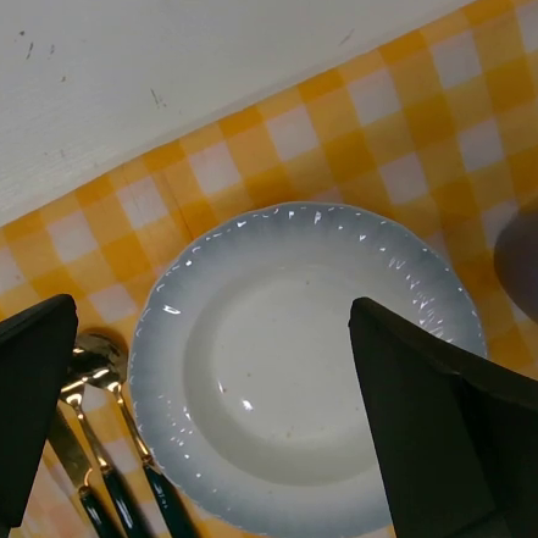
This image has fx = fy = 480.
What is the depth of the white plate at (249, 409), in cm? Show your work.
Real size ≈ 20.5 cm
Edge pixels: (210, 512), (380, 216)
Apparent size = √((380 - 210)² + (512 - 216)²) = 341 px
Depth = focal length · real size / apparent size = 480 · 20.5 / 341 = 28.9 cm
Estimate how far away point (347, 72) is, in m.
0.274
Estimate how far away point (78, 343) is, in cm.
30.0
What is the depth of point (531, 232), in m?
0.262
